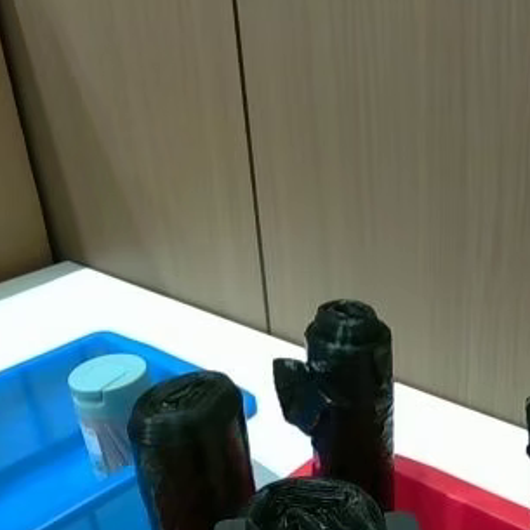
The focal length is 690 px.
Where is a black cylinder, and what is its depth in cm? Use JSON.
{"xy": [190, 440], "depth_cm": 23.1}
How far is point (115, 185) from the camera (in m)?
0.769
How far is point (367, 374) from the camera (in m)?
0.295
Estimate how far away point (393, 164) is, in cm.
49.8
